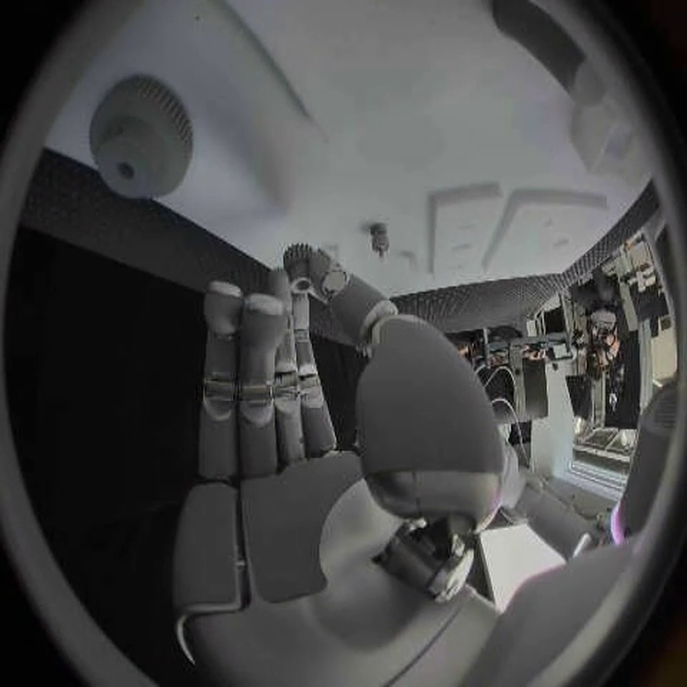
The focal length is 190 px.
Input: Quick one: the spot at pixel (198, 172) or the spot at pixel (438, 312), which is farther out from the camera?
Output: the spot at pixel (438, 312)
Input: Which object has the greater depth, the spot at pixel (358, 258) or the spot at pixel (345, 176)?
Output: the spot at pixel (358, 258)
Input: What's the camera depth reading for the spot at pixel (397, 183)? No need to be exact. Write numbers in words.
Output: four inches
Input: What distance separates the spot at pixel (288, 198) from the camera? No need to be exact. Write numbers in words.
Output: four inches
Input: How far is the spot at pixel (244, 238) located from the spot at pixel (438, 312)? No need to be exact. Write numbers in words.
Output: fifteen inches
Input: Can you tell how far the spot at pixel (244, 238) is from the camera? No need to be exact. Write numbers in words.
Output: six inches
